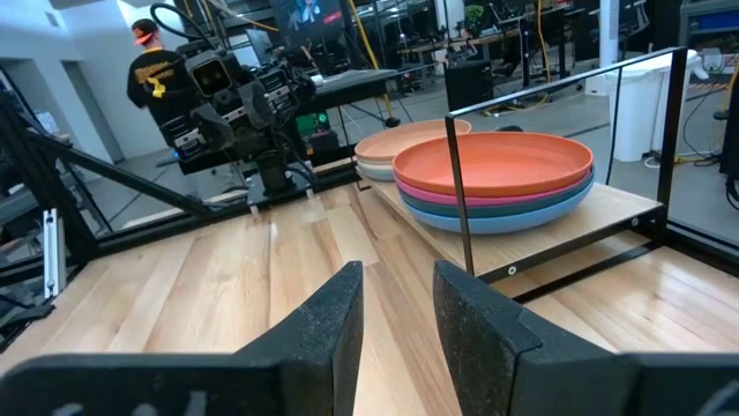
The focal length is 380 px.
What's the distance to the point at <458, 369> from the camera position (centimeters)? approx. 8.4 cm
The point at <413, 21>: more than 200 cm from the lens or not? Reply YES or NO. YES
What's the camera depth reading for the point at <261, 229> (centimeters)? approx. 62.1 cm
Checking: how far is the point at <306, 304> from my camera right now (centimeters)? approx. 7.6 cm
What's the spatial distance between the point at <413, 21> and the point at <62, 215> (centimeters)? approx. 450.1 cm
Camera-to-point at <62, 215> range (centimeters)? approx. 63.4 cm
